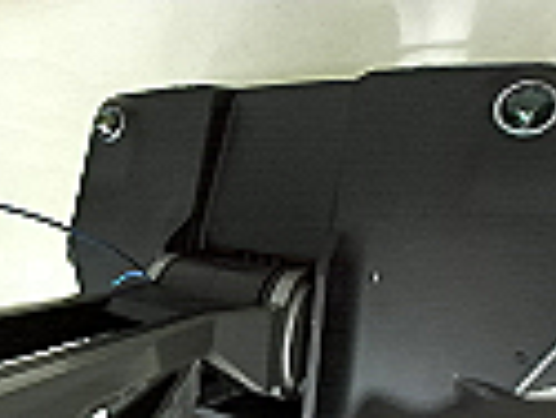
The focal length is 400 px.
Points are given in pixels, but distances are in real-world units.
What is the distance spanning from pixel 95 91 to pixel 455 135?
88.6 centimetres

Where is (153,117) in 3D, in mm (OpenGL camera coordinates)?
(-184, 135, -585)

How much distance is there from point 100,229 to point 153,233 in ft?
0.34

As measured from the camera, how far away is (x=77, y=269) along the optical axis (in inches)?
23.41

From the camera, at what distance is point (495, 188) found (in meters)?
0.40

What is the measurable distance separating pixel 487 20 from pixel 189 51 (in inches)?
22.88

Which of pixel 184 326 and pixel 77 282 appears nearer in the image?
pixel 184 326

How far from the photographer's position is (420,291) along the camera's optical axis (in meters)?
0.41

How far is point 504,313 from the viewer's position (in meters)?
0.38

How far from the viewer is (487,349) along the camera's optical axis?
1.249 ft

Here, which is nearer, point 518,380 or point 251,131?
point 518,380

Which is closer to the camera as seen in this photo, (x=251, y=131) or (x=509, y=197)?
(x=509, y=197)

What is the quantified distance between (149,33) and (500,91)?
801 mm

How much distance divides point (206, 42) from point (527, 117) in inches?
26.67

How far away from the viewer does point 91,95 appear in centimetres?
99.4

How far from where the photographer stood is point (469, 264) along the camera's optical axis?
0.40 m

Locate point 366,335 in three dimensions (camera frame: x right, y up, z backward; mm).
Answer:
(89, -128, -410)

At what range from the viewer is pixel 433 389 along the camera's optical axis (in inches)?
15.22

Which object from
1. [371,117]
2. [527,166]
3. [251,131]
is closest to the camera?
[527,166]

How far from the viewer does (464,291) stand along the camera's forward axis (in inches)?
15.58

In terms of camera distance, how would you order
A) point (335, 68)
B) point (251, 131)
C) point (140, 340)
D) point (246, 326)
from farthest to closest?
point (335, 68) → point (251, 131) → point (246, 326) → point (140, 340)

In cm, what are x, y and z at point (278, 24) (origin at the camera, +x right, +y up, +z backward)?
(-0.1, 37.1, -80.6)

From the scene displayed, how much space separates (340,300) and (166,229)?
0.828ft
